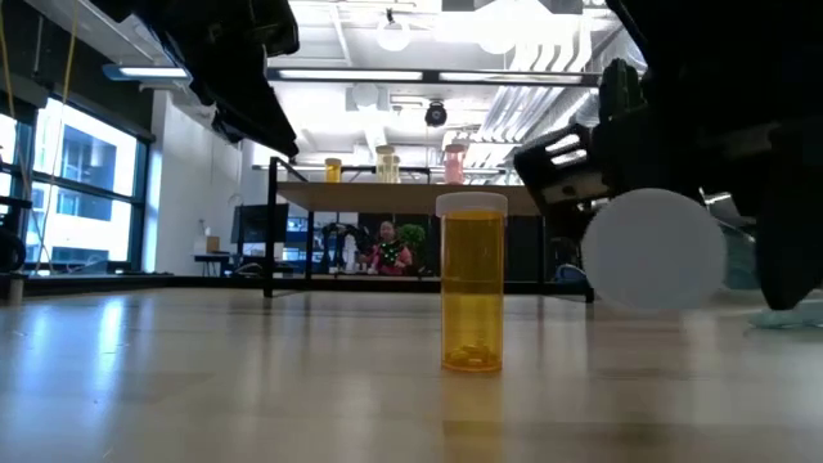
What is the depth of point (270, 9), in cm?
37.3
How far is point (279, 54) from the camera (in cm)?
41.6
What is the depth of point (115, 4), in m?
0.38
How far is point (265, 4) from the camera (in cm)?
37.2
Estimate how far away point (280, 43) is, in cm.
40.2
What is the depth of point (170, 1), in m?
0.35
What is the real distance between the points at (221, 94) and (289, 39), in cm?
10.4
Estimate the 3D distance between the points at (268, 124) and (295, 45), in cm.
11.1
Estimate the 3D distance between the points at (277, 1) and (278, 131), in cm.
12.2
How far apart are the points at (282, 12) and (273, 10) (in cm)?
0.8
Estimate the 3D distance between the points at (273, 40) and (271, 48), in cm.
1.1
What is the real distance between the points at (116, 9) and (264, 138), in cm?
17.4
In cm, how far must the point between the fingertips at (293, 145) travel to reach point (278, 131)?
2.4
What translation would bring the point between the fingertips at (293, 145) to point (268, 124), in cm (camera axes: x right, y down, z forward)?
-1.5, -1.3, -2.5
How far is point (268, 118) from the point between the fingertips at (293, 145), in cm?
3.4
